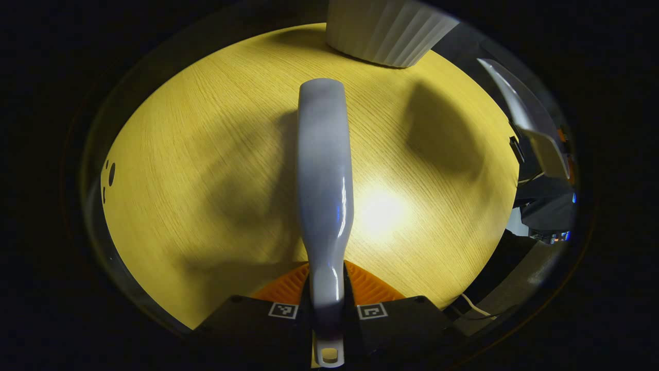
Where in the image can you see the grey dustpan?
[525,111]

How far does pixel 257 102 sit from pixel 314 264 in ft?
0.576

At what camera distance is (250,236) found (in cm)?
12.6

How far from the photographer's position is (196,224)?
0.118 meters

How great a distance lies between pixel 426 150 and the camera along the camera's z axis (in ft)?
0.519

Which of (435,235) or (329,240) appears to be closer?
(329,240)

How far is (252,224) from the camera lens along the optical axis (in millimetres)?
127

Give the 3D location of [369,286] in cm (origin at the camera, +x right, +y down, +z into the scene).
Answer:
(2.7, 7.3, 8.7)

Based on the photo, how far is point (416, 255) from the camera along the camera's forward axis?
0.144 metres

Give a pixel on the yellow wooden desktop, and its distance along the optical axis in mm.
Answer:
(195, 170), 124 mm

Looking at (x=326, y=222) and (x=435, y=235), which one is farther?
(x=435, y=235)

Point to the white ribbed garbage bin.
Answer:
(383, 29)

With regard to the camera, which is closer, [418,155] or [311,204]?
[311,204]

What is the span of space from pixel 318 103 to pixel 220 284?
20.7 centimetres

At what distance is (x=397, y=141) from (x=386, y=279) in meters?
0.161

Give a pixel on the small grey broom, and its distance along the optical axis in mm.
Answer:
(324, 175), 95 mm

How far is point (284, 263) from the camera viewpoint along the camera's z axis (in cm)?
12.7

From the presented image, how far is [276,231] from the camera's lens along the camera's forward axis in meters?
0.130

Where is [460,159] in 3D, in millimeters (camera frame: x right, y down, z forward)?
(174, -42, 165)

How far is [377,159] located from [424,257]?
132 millimetres

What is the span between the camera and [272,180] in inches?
5.25
